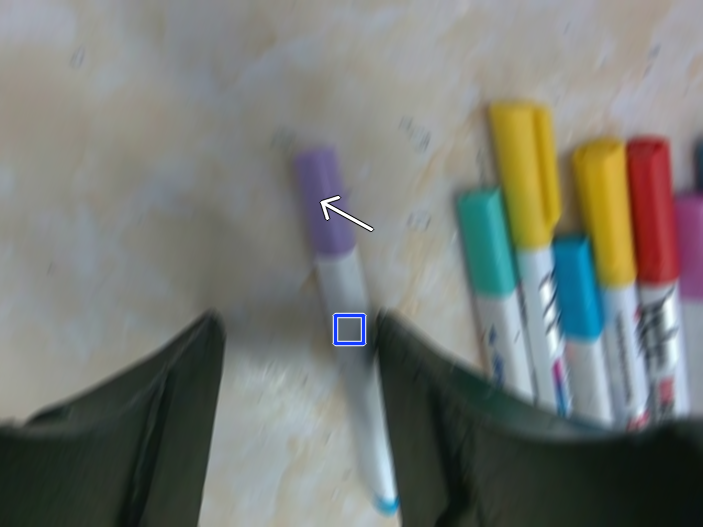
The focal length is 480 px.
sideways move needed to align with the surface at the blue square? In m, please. right 0.016
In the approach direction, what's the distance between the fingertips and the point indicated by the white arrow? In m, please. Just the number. 0.018
